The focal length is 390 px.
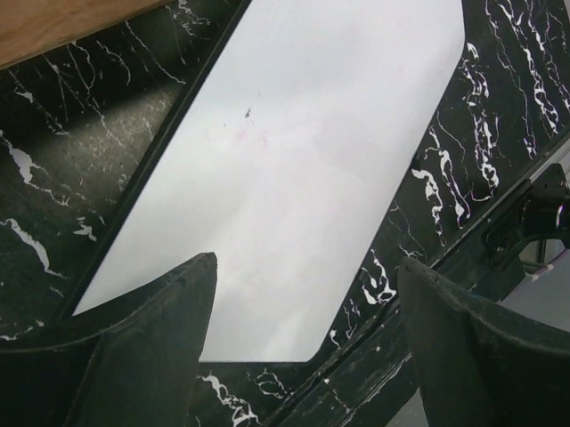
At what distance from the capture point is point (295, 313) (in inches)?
13.28

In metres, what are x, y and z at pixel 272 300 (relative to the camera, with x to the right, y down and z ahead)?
(-0.010, 0.067, 0.299)

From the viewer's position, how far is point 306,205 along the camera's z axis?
0.29 metres

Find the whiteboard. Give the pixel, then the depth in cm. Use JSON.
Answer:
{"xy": [297, 160], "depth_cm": 26.0}

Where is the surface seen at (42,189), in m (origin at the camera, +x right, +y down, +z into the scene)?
(-0.197, -0.020, 0.325)

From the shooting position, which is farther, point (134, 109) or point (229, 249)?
point (134, 109)

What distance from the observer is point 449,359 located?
0.09 meters

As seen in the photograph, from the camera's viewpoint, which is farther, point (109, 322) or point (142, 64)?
point (142, 64)

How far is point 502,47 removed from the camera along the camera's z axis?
51.6 centimetres

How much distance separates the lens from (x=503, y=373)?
0.07 metres

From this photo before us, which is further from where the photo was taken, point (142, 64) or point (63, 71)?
point (142, 64)

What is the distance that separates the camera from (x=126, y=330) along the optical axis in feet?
0.26

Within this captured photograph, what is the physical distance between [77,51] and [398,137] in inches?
11.75

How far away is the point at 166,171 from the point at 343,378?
37.4 centimetres

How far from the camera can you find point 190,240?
0.21m

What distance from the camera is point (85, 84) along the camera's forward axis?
1.085ft

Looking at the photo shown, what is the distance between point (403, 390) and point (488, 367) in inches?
19.09

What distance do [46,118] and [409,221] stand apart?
15.40 inches
